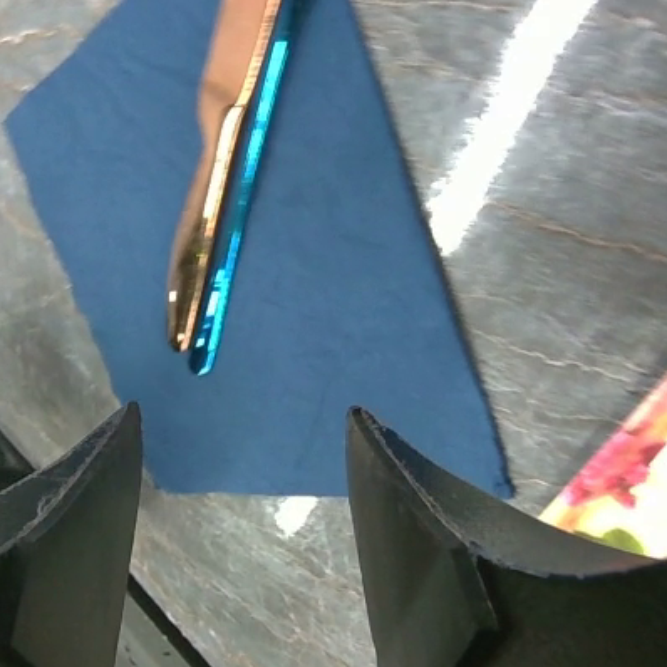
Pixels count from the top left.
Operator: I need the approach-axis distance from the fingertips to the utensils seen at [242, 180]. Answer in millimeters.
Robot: 106
